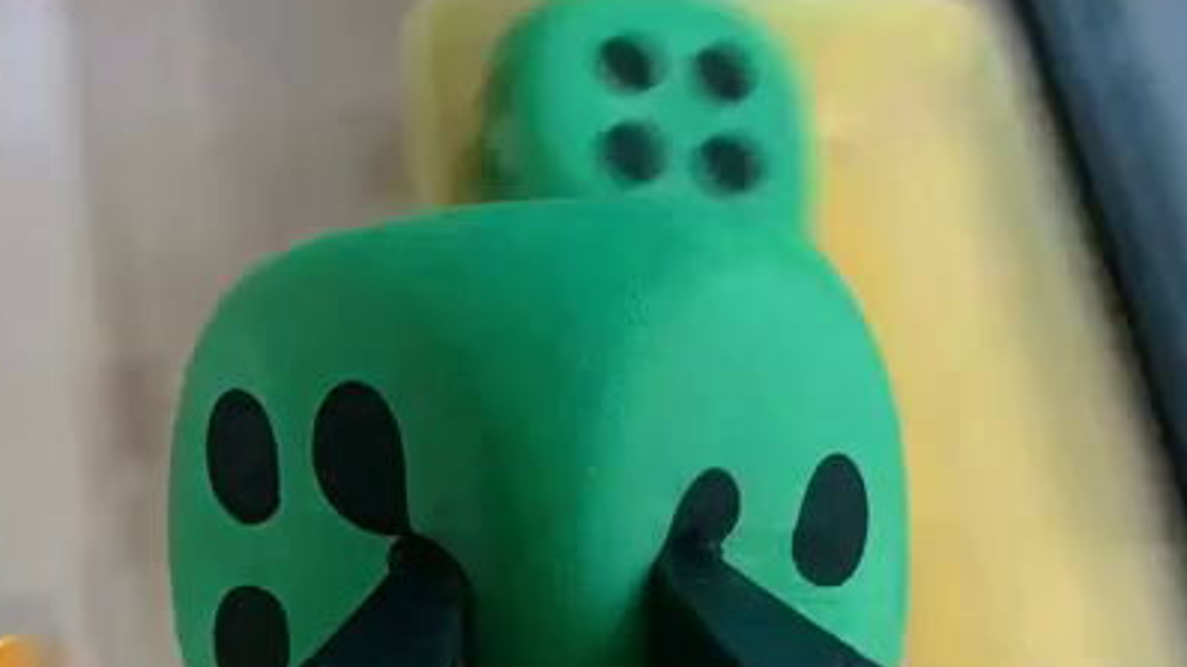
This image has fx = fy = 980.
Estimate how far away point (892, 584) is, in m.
0.12
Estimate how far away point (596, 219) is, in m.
0.11
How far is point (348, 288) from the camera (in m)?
0.11
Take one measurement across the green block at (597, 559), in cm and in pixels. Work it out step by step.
Actual size ≈ 9.4 cm
Edges: (171, 559), (904, 559)
Apparent size = 904 - 171 = 733 px
